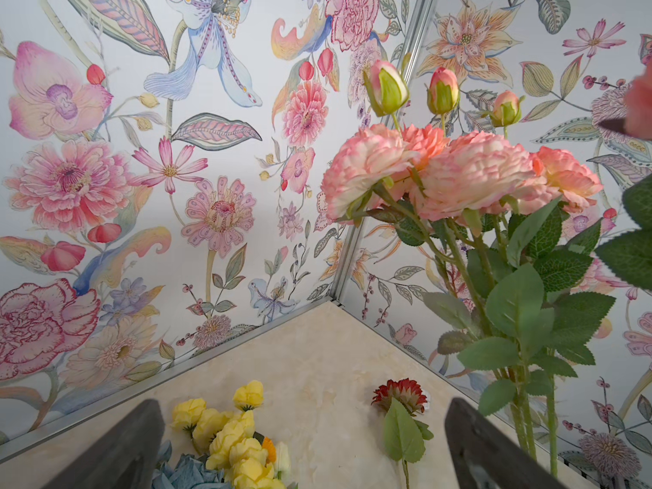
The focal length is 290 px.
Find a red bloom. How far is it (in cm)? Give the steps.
Location: (405, 390)
Edge pixels: (374, 392), (426, 397)
Span in the image = sqrt((426 - 374)**2 + (397 - 392)**2) = 52 px
True span ~ 10.4 cm
Depth = focal length * true span / span in the image = 290 * 10.4 / 52 = 58.0 cm
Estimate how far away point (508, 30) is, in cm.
62.1
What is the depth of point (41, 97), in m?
0.298
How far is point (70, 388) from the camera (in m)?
0.444
